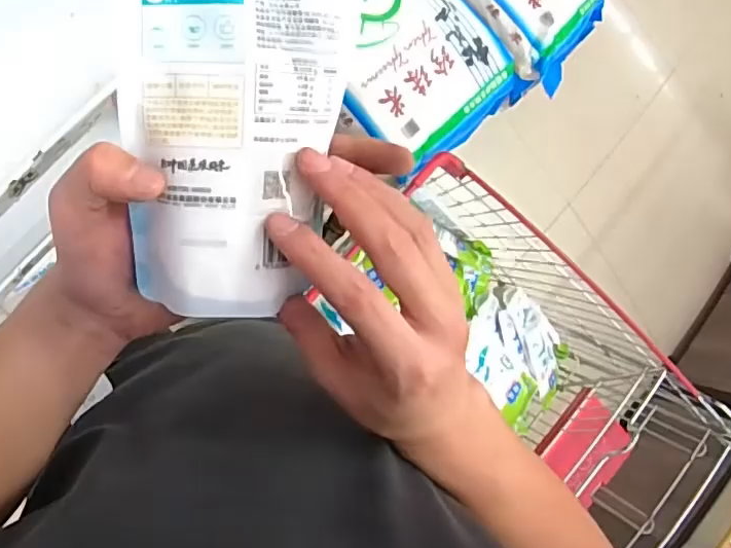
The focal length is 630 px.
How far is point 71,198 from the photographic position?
0.255 metres

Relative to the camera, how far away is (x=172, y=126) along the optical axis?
25.4 cm

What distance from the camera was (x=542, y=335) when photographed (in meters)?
1.208

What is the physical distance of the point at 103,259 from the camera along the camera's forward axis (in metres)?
0.275

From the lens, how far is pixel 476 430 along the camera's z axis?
368 mm

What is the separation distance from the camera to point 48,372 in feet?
0.982

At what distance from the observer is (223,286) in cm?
27.6

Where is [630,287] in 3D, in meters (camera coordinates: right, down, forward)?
(0.887, 0.017, 1.963)

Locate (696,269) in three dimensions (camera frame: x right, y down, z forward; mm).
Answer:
(1242, -58, 2111)

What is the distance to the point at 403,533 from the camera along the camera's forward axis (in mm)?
273

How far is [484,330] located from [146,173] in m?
0.926

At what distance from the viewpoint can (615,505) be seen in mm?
1036

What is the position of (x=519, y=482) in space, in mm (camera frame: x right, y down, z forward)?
(102, 125, 377)

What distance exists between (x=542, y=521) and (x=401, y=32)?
0.883 m
